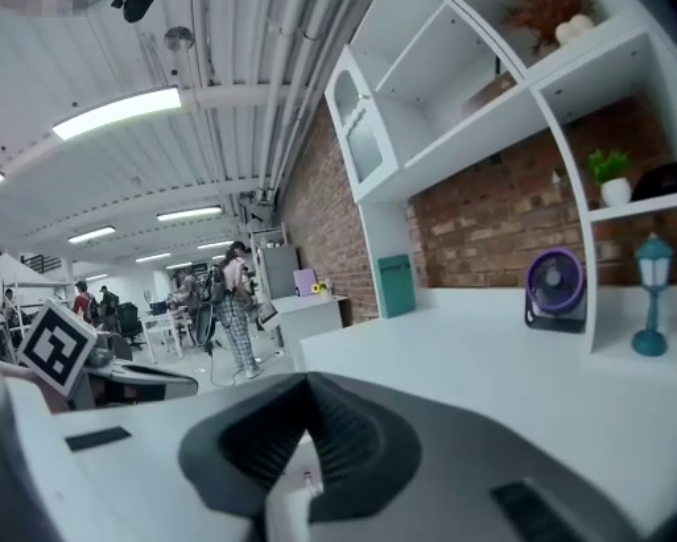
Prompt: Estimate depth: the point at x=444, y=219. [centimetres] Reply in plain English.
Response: I'd estimate 82 centimeters.

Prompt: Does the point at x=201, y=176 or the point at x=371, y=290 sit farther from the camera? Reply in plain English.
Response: The more distant is the point at x=201, y=176.

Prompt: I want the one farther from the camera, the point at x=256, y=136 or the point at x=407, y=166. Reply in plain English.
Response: The point at x=256, y=136, I'd say.

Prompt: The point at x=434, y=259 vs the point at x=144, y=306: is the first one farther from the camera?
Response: no

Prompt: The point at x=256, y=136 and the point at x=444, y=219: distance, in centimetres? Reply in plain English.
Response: roughly 251 centimeters

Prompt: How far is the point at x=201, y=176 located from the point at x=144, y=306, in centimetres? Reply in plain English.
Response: I get 325 centimeters.

